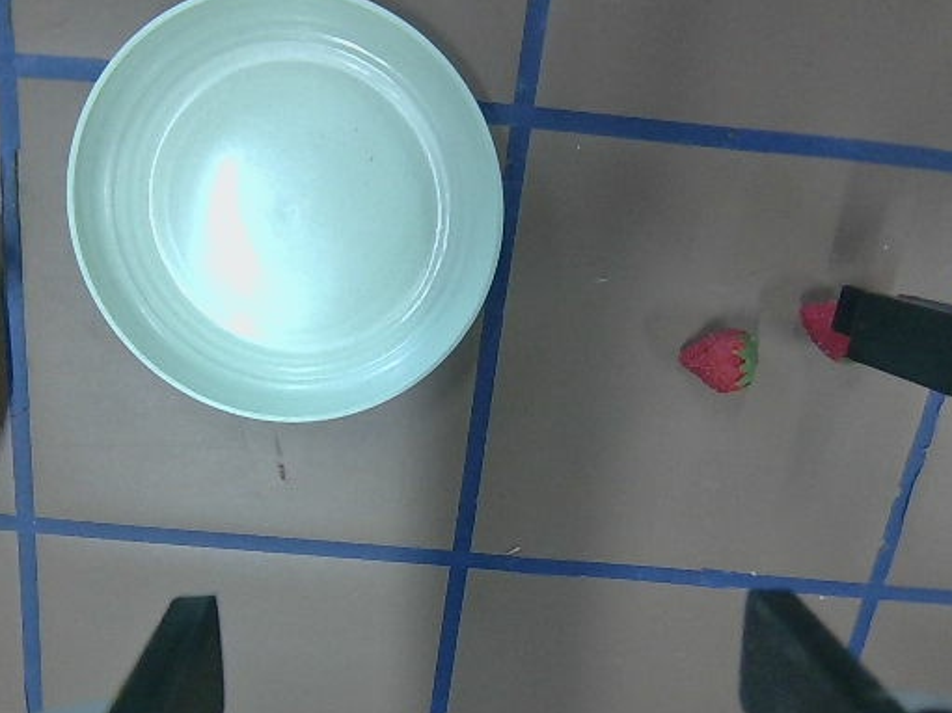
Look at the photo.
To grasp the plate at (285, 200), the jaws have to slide left.
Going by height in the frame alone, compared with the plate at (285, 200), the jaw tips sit lower.
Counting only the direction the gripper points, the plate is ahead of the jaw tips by 276 millimetres.
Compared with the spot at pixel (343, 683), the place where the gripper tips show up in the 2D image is higher.
